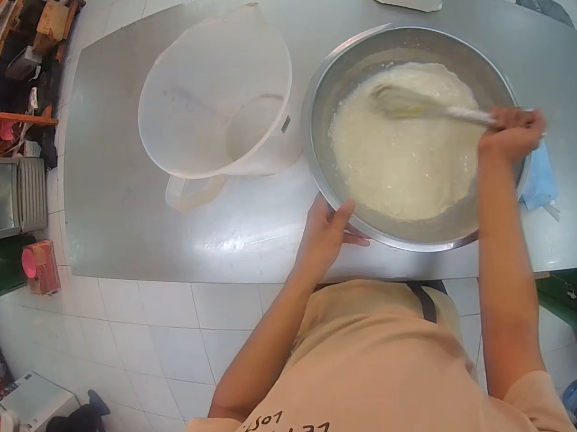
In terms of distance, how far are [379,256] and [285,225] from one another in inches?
11.73

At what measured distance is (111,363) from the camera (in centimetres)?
162.3

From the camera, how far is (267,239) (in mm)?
572

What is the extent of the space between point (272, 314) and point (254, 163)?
0.987ft

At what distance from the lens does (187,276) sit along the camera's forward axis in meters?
0.621

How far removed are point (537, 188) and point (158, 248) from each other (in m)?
0.834

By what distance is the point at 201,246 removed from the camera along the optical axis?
601 mm

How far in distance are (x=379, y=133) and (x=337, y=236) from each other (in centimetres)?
24.2

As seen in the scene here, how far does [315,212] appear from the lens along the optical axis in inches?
16.04

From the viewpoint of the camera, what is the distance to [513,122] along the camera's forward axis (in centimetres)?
30.7

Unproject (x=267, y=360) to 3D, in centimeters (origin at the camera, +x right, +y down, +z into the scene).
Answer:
(-3.3, 18.4, 34.4)

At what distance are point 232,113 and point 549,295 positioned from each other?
130.0 centimetres

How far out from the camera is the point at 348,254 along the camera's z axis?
75.9cm

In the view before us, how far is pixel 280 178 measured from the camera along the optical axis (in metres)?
0.559

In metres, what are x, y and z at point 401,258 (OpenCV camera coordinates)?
(0.283, 0.106, 0.687)

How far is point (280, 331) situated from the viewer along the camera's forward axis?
0.356 metres

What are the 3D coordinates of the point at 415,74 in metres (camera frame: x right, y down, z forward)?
(0.229, -0.279, 0.475)

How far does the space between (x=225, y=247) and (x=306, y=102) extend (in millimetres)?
328
